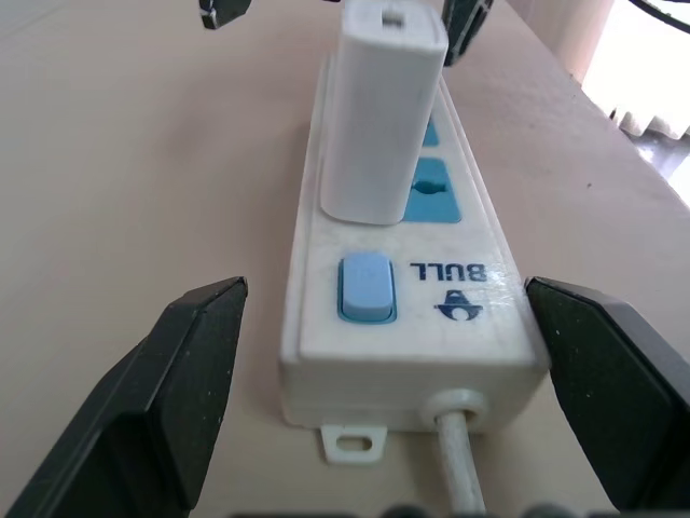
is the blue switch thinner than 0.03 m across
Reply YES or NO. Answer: YES
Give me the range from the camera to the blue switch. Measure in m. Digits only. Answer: 0.096
